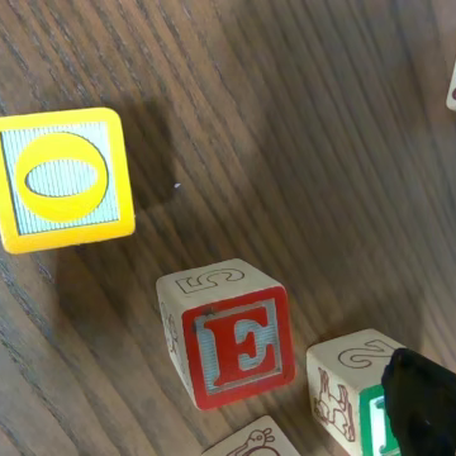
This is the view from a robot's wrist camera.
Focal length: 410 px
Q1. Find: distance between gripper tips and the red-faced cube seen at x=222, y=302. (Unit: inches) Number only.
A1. 0.8

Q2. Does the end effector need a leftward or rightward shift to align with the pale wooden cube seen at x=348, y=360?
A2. right

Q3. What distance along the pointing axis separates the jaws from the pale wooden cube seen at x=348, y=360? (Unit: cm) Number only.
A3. 3.5

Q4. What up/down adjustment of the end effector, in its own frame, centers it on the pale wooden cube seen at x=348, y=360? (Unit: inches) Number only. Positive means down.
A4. 1.2

